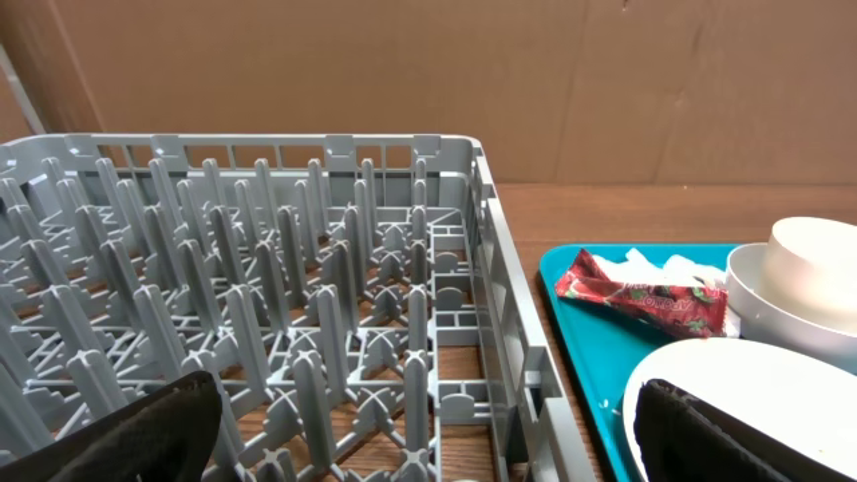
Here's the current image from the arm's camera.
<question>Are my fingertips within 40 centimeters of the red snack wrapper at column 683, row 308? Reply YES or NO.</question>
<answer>YES</answer>
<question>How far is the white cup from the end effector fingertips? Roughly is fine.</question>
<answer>around 31 centimeters</answer>
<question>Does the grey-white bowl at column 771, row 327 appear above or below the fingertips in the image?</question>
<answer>above</answer>
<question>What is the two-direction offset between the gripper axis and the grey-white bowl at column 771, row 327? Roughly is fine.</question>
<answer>right: 24 centimeters; down: 12 centimeters</answer>
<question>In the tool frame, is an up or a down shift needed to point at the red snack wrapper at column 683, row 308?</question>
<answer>down</answer>
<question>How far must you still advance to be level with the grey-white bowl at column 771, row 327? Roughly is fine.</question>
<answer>around 18 centimeters</answer>
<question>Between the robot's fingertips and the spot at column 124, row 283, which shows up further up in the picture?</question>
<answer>the spot at column 124, row 283</answer>
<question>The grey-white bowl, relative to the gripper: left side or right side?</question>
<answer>right</answer>
